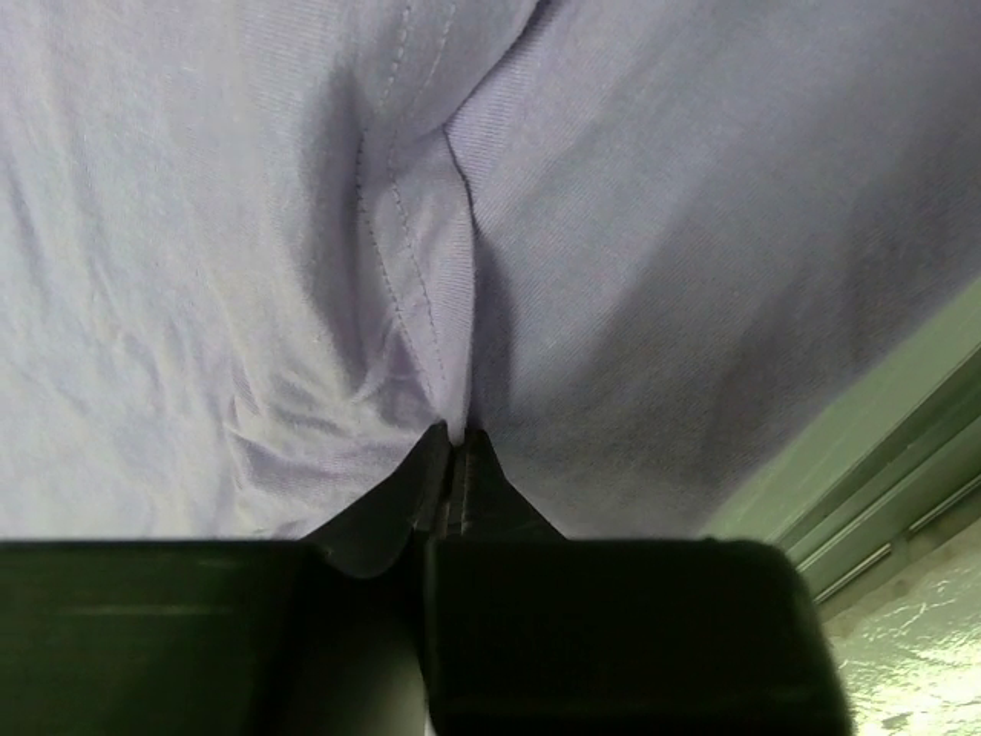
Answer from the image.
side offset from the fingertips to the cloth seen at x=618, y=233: right by 3.1 cm
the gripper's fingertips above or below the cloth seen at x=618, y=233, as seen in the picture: below
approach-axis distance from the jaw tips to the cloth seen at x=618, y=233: 0.9 cm
